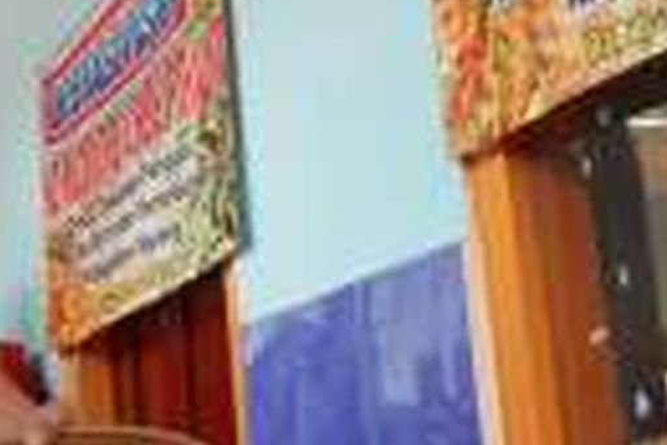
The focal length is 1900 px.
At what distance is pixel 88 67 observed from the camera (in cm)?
497

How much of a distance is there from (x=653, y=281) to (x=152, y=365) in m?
2.15

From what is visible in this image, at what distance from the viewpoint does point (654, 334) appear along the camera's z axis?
9.32 feet

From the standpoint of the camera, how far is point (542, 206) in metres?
2.98

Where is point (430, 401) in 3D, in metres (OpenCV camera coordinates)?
(0.16, 0.30, 3.18)

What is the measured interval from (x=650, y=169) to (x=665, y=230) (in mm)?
90

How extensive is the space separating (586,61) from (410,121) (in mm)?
571

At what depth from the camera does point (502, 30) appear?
2904mm

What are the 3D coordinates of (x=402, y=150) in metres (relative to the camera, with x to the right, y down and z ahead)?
(0.12, -0.12, 3.27)

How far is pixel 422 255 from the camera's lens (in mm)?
3207

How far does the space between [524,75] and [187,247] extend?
59.7 inches

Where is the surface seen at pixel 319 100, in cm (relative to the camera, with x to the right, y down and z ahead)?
(-3, -23, 357)

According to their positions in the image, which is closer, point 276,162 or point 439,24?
point 439,24

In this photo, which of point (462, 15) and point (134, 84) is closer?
point (462, 15)

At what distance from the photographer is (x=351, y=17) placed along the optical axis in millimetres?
3454

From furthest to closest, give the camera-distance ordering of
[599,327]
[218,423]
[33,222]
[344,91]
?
[33,222] > [218,423] > [344,91] > [599,327]

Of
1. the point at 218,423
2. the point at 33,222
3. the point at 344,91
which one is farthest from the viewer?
the point at 33,222

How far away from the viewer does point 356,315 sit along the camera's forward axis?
3424 mm

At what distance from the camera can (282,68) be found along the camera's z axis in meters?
3.74

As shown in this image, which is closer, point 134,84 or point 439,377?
point 439,377

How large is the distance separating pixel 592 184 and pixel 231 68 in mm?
1239

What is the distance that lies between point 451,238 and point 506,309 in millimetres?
212

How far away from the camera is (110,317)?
4793 millimetres
